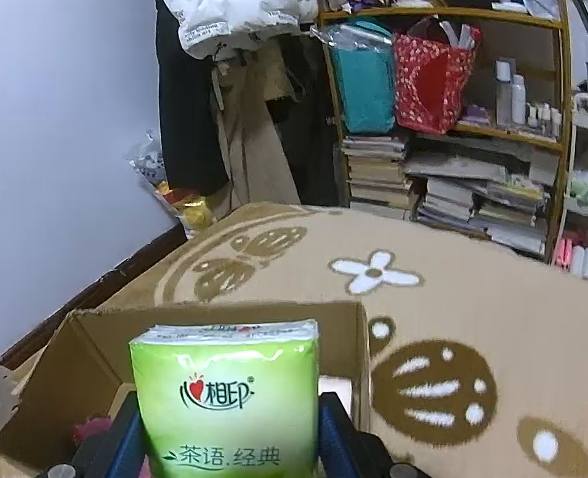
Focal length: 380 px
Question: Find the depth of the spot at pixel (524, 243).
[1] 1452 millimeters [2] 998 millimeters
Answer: 2

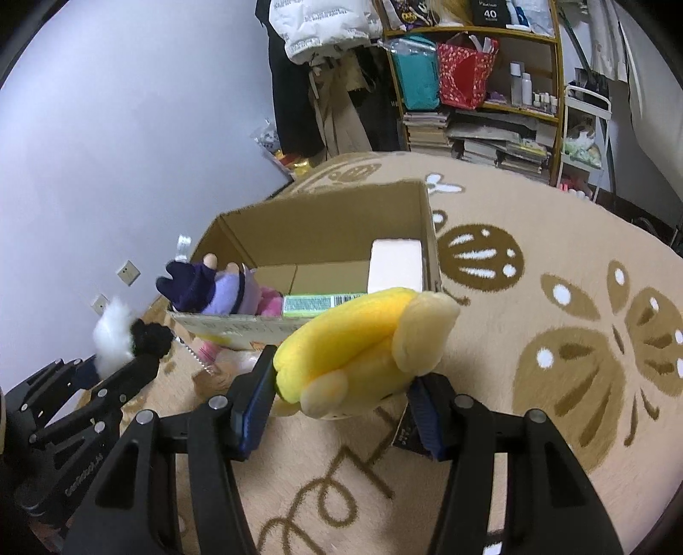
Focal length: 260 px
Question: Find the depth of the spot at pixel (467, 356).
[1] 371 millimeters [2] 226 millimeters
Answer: 2

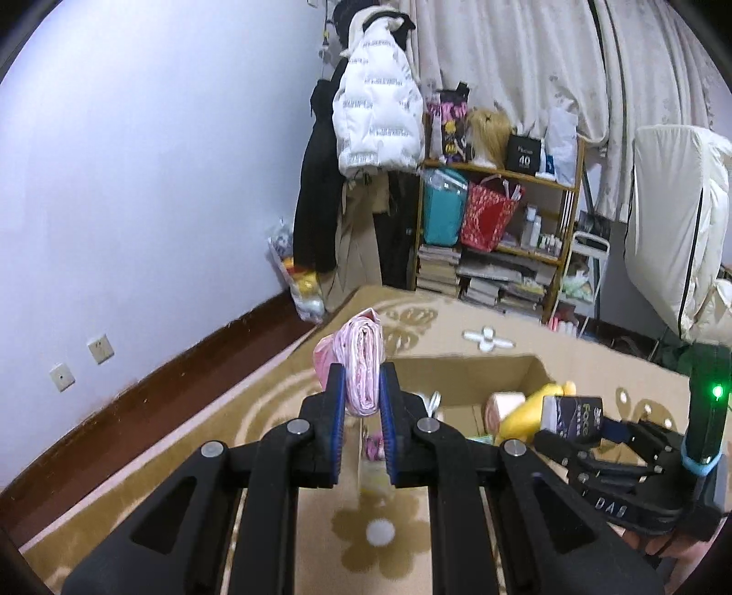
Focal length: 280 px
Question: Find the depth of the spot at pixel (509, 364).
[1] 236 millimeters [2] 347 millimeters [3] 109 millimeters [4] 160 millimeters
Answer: 2

